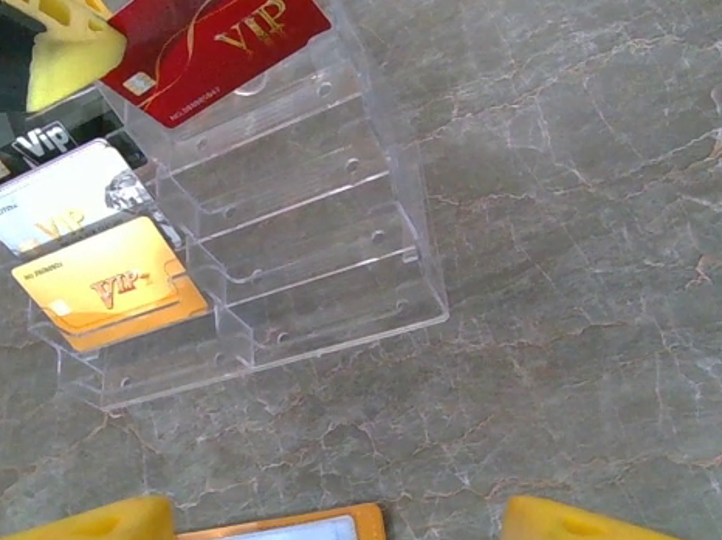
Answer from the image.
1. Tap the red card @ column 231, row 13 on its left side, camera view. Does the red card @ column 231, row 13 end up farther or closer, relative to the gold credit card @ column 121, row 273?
farther
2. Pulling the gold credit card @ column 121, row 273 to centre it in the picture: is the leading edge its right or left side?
right
